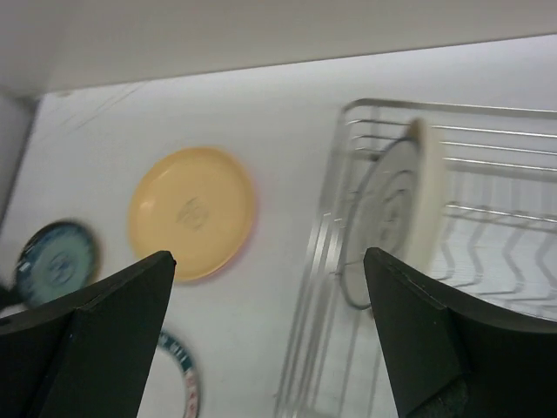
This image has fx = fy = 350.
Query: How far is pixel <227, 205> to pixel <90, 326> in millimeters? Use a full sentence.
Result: distance from pixel <227, 205> to pixel <90, 326> is roughly 413 millimetres
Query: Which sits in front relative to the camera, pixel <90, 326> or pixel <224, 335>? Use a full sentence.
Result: Looking at pixel <90, 326> and pixel <224, 335>, what sits nearer the lens is pixel <90, 326>.
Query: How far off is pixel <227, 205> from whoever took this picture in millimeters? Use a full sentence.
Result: The distance between the lens and pixel <227, 205> is 495 millimetres.
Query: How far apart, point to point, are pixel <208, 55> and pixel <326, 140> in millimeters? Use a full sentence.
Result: The distance of pixel <208, 55> from pixel <326, 140> is about 240 millimetres.
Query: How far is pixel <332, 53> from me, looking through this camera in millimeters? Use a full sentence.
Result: In camera coordinates, pixel <332, 53> has a depth of 525 millimetres.
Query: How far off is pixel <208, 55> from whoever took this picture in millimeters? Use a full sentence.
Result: By my estimate, pixel <208, 55> is 549 millimetres from the camera.
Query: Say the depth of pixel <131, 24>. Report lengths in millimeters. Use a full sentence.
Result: The estimated depth of pixel <131, 24> from the camera is 503 millimetres.
